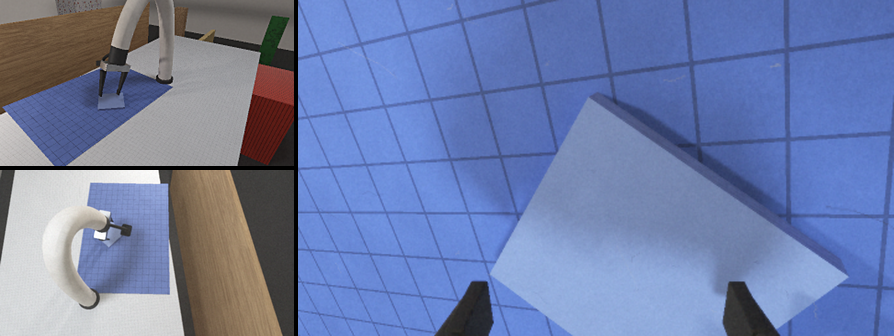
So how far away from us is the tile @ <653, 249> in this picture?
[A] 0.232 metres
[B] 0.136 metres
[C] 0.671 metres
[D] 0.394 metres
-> B
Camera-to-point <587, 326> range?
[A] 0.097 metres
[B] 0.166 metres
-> B
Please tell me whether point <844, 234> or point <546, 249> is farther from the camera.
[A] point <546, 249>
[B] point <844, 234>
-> A
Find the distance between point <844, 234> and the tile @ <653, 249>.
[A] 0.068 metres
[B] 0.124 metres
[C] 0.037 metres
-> A
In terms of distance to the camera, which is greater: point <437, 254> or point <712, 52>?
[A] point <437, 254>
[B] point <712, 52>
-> A
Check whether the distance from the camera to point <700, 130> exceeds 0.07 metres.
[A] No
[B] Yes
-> B
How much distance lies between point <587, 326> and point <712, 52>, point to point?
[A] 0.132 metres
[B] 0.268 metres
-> A
